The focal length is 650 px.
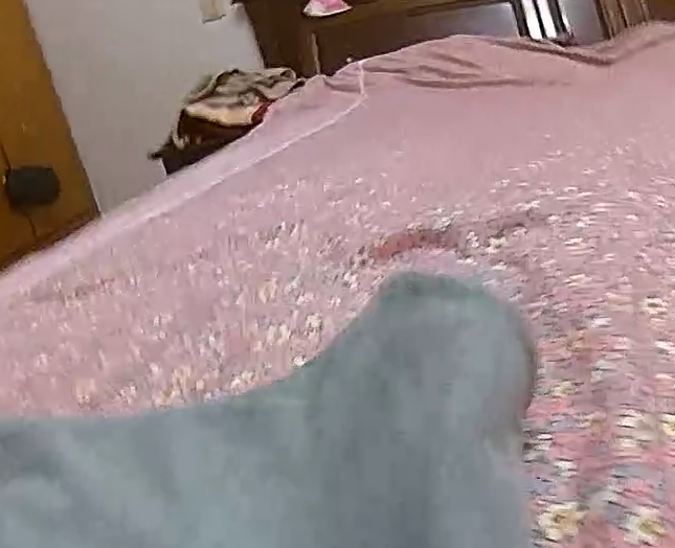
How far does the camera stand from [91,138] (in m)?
2.550

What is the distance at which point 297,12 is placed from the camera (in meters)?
2.076

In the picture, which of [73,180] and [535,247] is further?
[73,180]

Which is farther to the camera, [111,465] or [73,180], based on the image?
[73,180]

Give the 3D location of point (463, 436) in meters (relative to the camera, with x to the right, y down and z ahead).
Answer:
(0.030, 0.037, 0.146)

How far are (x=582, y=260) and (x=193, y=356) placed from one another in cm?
18.4

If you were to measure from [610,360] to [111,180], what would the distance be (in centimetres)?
264.9

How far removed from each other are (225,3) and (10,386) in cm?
218.0

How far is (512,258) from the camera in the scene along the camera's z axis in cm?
30.0

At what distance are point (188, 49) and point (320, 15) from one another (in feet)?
1.875

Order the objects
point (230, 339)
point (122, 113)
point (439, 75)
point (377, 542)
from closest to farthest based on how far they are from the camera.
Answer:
point (377, 542), point (230, 339), point (439, 75), point (122, 113)

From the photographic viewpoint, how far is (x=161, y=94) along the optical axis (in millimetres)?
2397

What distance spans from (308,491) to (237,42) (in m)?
2.311

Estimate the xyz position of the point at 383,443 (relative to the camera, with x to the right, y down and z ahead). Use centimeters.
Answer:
(1.2, 4.1, 15.1)

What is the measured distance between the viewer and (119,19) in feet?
7.605

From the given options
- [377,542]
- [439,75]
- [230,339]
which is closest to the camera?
[377,542]

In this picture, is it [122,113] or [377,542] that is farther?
[122,113]

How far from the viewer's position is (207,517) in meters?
0.147

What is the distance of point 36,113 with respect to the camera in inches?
92.99

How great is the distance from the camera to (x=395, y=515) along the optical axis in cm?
13.3

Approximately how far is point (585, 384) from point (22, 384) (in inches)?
10.55

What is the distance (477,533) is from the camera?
4.85 inches

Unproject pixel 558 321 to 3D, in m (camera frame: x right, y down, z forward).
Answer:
(0.083, 0.014, 0.231)
